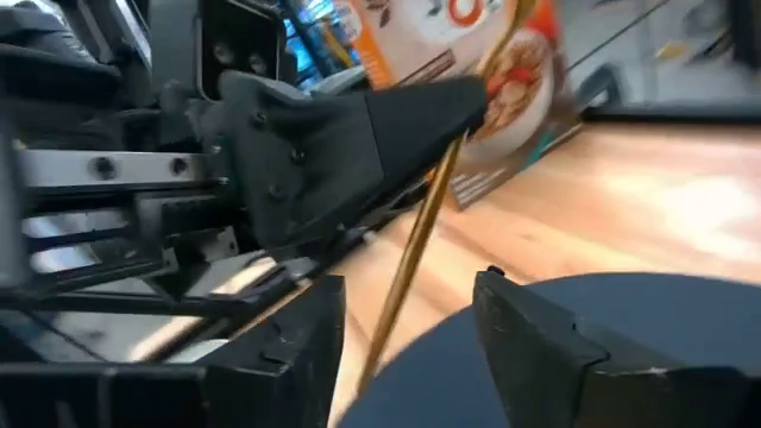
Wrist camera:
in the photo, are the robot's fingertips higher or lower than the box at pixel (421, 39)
lower
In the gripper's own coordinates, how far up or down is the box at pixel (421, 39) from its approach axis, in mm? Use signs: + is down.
-87
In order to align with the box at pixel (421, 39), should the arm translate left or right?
right
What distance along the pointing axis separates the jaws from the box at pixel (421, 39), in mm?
334
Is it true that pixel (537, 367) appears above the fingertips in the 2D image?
no
